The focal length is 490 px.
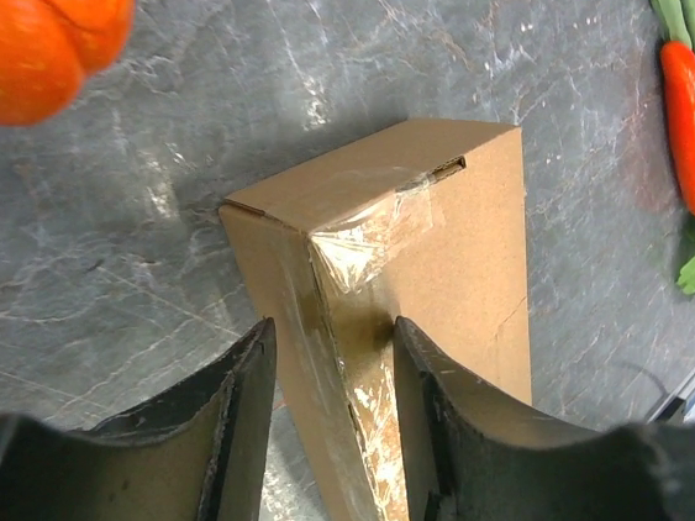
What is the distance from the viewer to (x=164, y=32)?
0.449 feet

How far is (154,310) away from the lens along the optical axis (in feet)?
0.505

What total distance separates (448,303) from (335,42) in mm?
99

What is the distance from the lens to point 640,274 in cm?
40.1

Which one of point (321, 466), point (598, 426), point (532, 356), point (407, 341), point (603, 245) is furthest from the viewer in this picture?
point (598, 426)

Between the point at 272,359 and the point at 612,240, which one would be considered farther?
the point at 612,240

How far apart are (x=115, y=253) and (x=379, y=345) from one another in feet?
0.273

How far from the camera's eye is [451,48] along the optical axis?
0.681 feet

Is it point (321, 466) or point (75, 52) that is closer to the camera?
point (75, 52)

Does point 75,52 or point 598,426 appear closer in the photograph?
point 75,52

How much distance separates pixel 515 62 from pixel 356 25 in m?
0.099

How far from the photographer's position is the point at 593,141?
0.985 feet

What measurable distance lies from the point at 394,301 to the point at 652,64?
29.8 centimetres

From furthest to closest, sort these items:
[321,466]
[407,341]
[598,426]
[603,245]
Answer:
[598,426], [603,245], [321,466], [407,341]

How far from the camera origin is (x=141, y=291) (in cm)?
15.0

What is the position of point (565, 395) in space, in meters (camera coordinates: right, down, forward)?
(0.167, 0.103, 0.368)

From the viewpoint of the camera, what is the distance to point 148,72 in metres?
0.137

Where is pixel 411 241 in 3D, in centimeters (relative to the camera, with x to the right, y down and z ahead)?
(1.9, -0.5, 14.1)

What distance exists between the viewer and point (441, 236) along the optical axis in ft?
0.487

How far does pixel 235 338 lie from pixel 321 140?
7.9 centimetres

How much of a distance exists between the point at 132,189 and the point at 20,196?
0.028 meters

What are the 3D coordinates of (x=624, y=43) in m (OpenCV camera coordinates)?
(0.168, -0.132, 0.296)

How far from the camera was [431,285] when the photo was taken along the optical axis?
15.3 cm
